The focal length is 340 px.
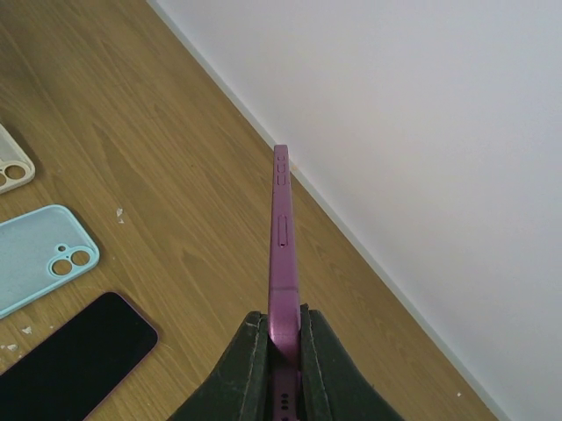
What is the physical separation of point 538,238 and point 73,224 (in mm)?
509

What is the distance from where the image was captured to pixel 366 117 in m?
0.459

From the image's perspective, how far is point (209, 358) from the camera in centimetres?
34.6

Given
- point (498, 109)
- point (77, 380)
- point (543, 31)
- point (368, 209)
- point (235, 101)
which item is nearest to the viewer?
point (77, 380)

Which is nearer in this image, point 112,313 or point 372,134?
point 112,313

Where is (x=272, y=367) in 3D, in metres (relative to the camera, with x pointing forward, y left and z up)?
(0.077, 0.002, -0.035)

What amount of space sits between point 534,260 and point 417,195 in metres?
0.154

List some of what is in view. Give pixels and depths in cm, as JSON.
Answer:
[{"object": "phone", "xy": [282, 228], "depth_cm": 11.3}]

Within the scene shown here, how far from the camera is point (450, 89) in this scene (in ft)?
1.255

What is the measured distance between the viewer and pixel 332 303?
1.492 feet

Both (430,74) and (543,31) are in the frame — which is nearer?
(543,31)

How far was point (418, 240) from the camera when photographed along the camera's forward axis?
0.494 metres

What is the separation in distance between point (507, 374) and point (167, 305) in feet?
1.626

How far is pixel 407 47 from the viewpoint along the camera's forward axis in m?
0.390

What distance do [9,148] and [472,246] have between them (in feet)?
1.795

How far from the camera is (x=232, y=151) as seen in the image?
0.503 m

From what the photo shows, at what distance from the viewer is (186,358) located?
0.335 metres

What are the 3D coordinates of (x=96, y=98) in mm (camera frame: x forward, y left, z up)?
(433, 237, 144)
